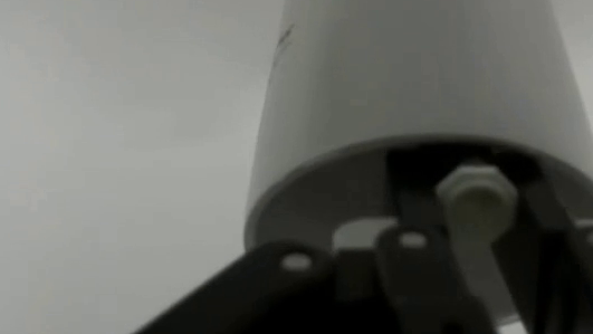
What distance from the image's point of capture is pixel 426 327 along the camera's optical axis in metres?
0.100

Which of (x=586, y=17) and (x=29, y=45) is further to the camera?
(x=29, y=45)

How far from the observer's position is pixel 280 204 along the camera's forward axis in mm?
187

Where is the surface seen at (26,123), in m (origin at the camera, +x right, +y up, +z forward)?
(-0.121, 0.020, 0.369)

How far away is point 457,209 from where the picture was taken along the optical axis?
6.10 inches

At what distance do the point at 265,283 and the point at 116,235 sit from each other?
13.22 inches

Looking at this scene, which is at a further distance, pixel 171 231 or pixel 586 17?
pixel 171 231

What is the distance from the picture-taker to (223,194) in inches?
15.92

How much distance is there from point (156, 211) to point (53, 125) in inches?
3.00

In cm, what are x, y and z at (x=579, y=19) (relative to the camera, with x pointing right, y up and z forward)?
(10.6, 5.5, 30.2)

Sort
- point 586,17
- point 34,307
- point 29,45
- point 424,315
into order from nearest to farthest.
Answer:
point 424,315 < point 586,17 < point 29,45 < point 34,307

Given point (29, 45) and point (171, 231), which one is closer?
point (29, 45)

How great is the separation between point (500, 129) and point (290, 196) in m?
0.051

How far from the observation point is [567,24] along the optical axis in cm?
30.4

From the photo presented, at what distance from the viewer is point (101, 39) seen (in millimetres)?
324

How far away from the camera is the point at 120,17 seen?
314 mm

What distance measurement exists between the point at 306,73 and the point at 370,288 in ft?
0.254

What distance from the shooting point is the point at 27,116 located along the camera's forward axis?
0.365 m

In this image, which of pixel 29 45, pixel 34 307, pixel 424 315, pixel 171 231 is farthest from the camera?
pixel 34 307

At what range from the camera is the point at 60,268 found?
470 mm

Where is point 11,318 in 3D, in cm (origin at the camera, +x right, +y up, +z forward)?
(-17.7, -9.4, 52.3)

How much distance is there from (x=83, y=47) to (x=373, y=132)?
0.649 feet

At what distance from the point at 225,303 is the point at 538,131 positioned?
0.269ft
